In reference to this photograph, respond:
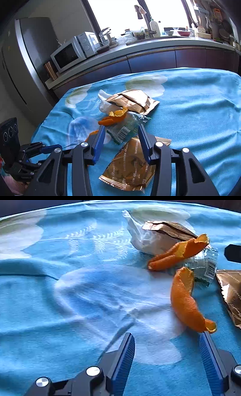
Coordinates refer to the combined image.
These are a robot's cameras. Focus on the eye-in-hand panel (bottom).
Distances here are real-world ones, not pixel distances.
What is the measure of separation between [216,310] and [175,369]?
0.306ft

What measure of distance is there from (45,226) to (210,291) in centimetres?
27.9

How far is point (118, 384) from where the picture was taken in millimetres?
82

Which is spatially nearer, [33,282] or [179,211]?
[33,282]

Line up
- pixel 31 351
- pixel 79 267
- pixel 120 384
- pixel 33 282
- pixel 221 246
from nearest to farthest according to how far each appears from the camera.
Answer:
pixel 120 384 < pixel 31 351 < pixel 33 282 < pixel 79 267 < pixel 221 246

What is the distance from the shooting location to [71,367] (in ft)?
0.444

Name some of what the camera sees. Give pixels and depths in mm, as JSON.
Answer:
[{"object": "blue tablecloth", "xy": [20, 321], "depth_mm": 157}, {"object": "white plastic bag", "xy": [138, 233], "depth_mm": 227}]

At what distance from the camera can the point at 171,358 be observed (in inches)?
5.78

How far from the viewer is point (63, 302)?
0.578 feet

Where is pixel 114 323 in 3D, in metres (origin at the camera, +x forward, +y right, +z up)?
(0.167, -0.006, -0.024)

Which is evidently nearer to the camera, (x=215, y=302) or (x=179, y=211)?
(x=215, y=302)

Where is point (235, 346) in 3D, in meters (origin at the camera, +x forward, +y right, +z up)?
(0.155, 0.117, -0.053)

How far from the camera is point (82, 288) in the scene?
192mm

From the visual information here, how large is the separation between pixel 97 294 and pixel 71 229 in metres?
0.146

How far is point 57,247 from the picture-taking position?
0.778 feet

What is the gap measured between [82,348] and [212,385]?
0.107m

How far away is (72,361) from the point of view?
13.9cm

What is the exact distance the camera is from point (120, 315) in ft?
0.568
